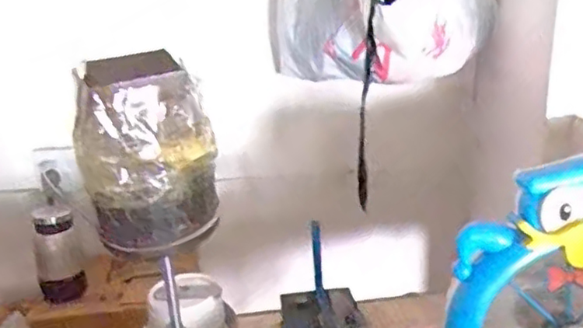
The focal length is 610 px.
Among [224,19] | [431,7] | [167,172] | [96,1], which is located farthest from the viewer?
[224,19]

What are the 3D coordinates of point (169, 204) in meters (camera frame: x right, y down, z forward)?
(-0.055, 0.018, 0.274)

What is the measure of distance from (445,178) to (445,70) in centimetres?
37.5

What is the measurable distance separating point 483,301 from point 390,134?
2.130 ft

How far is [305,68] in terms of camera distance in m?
1.069

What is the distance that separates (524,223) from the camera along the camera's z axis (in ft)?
1.801

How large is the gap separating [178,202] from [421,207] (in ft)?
3.647

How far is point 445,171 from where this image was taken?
4.278 feet

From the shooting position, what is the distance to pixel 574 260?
55.7cm

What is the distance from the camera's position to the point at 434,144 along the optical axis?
1.254 m

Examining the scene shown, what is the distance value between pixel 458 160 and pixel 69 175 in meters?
0.803

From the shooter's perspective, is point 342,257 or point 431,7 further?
point 342,257

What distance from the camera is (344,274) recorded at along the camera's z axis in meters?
1.309

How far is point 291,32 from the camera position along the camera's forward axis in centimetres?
100.8

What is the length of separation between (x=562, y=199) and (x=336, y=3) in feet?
1.711

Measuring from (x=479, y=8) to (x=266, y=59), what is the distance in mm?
395

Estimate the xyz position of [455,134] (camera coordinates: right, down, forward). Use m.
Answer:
(0.338, -0.062, 1.255)

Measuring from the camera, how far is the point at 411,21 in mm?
811

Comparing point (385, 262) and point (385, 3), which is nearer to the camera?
point (385, 3)

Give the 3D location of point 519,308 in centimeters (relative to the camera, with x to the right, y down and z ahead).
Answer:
(24.2, 15.4, 64.7)

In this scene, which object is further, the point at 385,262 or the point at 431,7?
the point at 385,262

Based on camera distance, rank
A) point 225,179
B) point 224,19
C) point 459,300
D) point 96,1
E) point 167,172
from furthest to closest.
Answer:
1. point 225,179
2. point 224,19
3. point 96,1
4. point 459,300
5. point 167,172

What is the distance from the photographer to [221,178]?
1.236 meters
